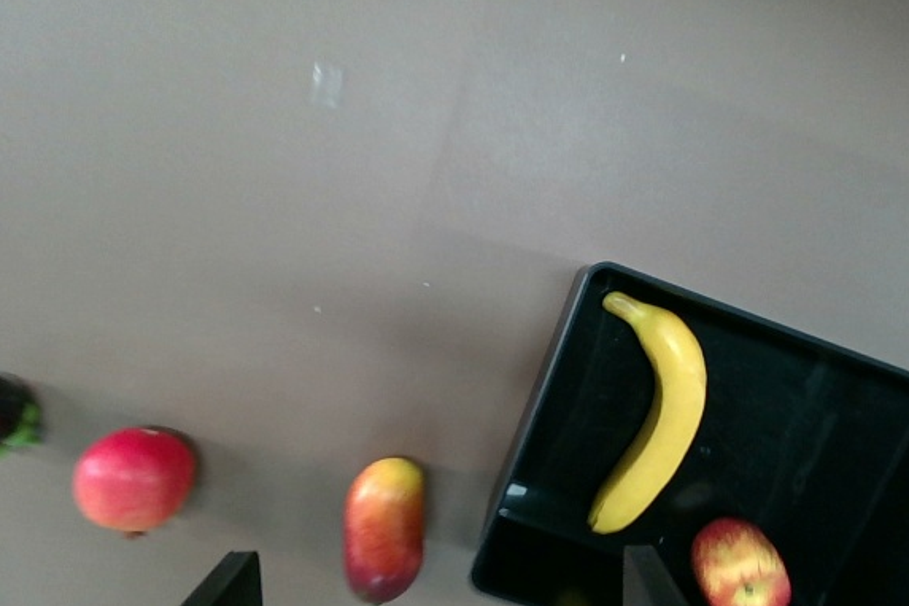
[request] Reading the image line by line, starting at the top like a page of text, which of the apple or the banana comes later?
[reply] the apple
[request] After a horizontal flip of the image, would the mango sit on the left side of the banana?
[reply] no
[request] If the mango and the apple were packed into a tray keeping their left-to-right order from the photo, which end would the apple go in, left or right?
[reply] right
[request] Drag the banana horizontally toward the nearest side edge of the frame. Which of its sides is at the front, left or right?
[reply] right
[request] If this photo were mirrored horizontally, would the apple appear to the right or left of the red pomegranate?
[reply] left
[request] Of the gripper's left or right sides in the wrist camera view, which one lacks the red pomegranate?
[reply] right
